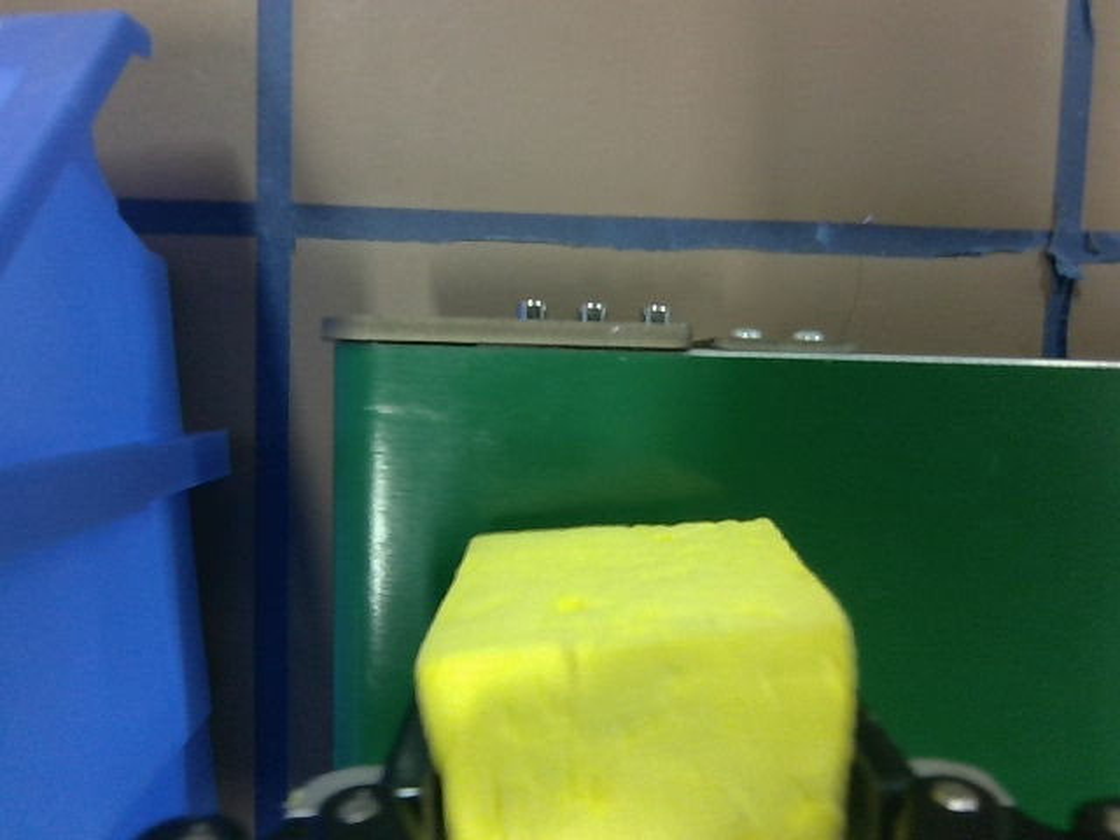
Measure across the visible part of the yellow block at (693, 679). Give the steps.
Physical size: about 6.8 cm
Opposite edges: (415, 679), (856, 679)
Apparent size = 856 - 415 = 441 px
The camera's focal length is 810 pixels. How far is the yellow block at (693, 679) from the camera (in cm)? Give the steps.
Depth = focal length * physical size / apparent size = 810 * 6.8 / 441 = 12.5 cm
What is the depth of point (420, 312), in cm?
24.2
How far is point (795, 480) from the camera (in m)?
0.183
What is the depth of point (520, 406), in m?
0.178
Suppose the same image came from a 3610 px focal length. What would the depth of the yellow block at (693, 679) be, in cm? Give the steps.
Depth = focal length * physical size / apparent size = 3610 * 6.8 / 441 = 55.7 cm
